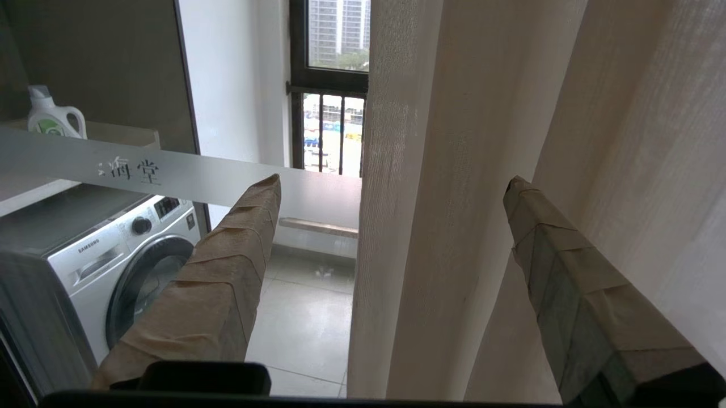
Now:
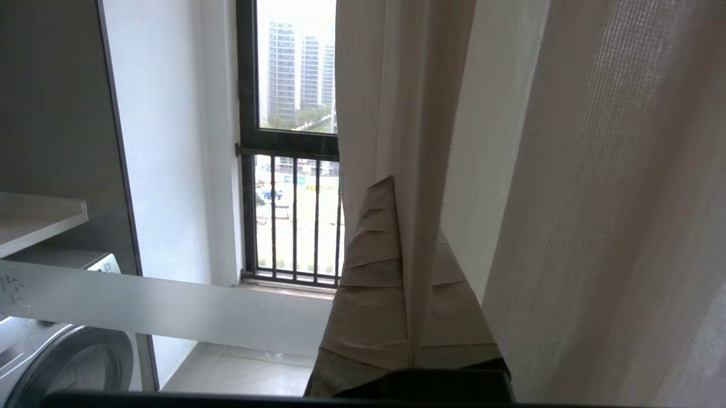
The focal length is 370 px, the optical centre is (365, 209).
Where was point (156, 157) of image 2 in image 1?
[216, 93]
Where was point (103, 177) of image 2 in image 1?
[172, 109]
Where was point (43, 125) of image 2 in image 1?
[120, 59]
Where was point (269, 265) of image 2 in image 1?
hidden
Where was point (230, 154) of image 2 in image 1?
[281, 92]
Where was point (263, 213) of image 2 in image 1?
[310, 152]
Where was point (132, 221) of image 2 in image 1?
[198, 151]
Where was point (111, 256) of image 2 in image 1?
hidden
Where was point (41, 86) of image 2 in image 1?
[117, 22]
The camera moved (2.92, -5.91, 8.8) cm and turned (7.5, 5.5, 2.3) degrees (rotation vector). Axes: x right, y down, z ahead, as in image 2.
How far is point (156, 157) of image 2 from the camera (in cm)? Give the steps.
Match in image 1: (216, 93)
Lens distortion: small
Without the rotation = (216, 93) rotated by (-7.5, -5.5, -2.3) degrees = (175, 147)
Disparity in x = 175 - 156 = 19 px
Pixels from centre = 175 - 365 = -190 px
Depth = (focal length * move right - pixels from centre * move ahead) / disparity = (370 * 2.92 - (-190) * 8.8) / 19 = (1080.4 - (-1672)) / 19 = 2752.4 / 19 = 144.9 cm
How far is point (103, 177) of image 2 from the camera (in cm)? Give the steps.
Match in image 1: (172, 109)
Lens distortion: small
Without the rotation = (172, 109) rotated by (-7.5, -5.5, -2.3) degrees = (127, 164)
Disparity in x = 127 - 103 = 24 px
Pixels from centre = 127 - 365 = -238 px
Depth = (focal length * move right - pixels from centre * move ahead) / disparity = (370 * 2.92 - (-238) * 8.8) / 24 = (1080.4 - (-2094.4)) / 24 = 3174.8 / 24 = 132.3 cm
